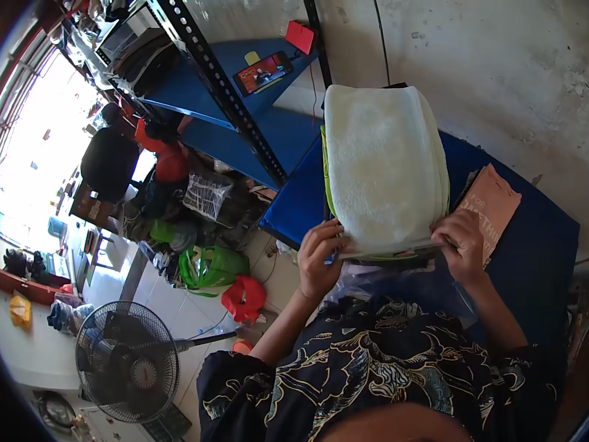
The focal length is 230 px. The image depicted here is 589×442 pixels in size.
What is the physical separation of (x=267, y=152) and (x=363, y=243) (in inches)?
17.28

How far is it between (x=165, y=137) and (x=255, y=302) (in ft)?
4.046

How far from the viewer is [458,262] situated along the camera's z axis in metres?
0.251

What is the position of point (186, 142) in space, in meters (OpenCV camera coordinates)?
(-0.750, -0.517, 1.351)

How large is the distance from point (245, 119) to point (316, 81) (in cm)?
42.3

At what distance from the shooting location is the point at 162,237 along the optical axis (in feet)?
4.175

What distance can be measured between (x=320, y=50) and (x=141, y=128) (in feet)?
4.414

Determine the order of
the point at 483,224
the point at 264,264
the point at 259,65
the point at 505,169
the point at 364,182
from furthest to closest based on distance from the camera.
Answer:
the point at 264,264, the point at 505,169, the point at 259,65, the point at 483,224, the point at 364,182

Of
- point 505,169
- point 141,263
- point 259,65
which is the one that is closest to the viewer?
point 259,65

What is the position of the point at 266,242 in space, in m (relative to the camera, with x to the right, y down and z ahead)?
(-0.184, 0.140, 1.472)

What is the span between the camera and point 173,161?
4.483 ft

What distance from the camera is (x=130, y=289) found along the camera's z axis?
1659mm

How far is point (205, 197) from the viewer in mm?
1215

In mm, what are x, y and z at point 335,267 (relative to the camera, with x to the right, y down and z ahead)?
(63, 73, 342)

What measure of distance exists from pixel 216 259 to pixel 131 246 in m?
1.683

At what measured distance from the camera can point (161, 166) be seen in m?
1.323

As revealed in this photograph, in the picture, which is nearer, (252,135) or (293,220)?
(252,135)

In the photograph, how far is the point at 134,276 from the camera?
1728 millimetres

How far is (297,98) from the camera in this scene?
96.9cm

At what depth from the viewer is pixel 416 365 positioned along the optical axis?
0.182m

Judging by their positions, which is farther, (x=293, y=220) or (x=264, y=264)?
(x=264, y=264)

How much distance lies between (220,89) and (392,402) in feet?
1.896

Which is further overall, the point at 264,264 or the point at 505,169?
the point at 264,264
